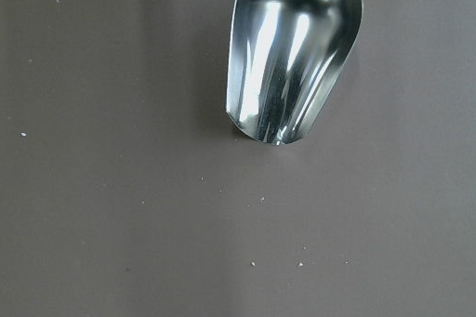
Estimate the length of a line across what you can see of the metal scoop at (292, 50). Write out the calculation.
Physical span: about 9.0 cm
Edge pixels: (231, 44), (347, 56)
Span in the image = sqrt((347 - 231)^2 + (56 - 44)^2) = 117 px
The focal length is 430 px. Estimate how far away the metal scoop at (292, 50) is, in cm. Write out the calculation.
Depth = focal length * physical span / span in the image = 430 * 9.0 / 117 = 33.1 cm
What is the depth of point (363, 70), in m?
0.36
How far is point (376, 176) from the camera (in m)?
0.36
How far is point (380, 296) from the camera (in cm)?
35.6
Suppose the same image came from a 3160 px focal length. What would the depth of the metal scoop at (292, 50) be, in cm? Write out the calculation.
Depth = focal length * physical span / span in the image = 3160 * 9.0 / 117 = 243.1 cm
